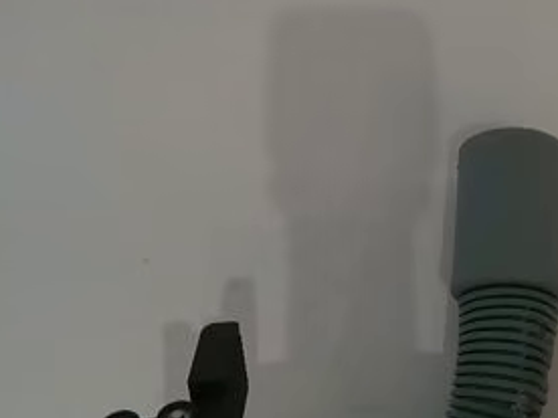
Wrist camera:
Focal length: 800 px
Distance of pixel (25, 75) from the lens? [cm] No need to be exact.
About 26 cm.
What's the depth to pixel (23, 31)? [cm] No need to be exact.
26 cm, roughly.
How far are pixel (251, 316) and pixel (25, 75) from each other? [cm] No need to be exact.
approx 11 cm
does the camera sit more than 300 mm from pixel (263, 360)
no
